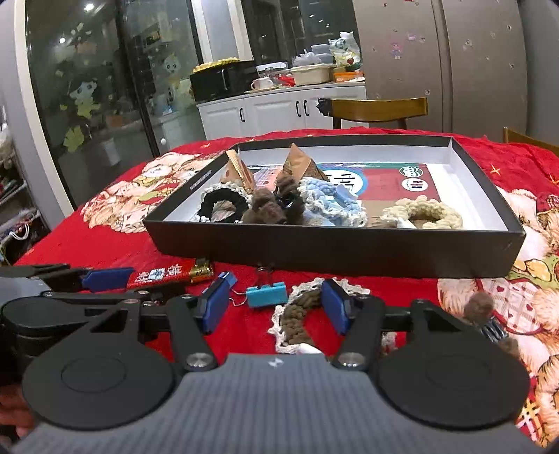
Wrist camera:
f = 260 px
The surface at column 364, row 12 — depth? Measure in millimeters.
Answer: 896 millimeters
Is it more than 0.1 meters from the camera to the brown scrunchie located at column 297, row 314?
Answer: yes
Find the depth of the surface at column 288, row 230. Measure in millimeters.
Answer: 177 millimeters
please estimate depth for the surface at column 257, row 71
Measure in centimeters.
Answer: 194.7 centimeters
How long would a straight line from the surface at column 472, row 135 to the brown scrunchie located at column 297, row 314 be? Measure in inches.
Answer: 54.8 inches
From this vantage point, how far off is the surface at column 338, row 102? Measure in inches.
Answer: 38.7 inches
